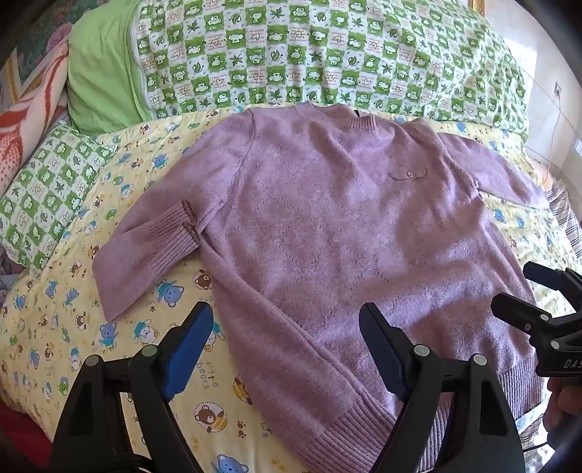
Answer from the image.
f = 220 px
Please tell me the depth of the point at (x=261, y=221) as seen from the camera. (Unit: m) Digits only.
0.285

distance camera the point at (x=446, y=330)
(Unit: m) Digits only.
0.194

Work out how far the point at (x=123, y=373) is from the point at (x=316, y=123). (Unit: m) Digits only.
0.441

Which has the lower depth value, the point at (x=258, y=259) or the point at (x=123, y=373)?
point at (x=123, y=373)

0.5m: is the point at (x=171, y=300) farther than that from the camera? Yes or no?
No.

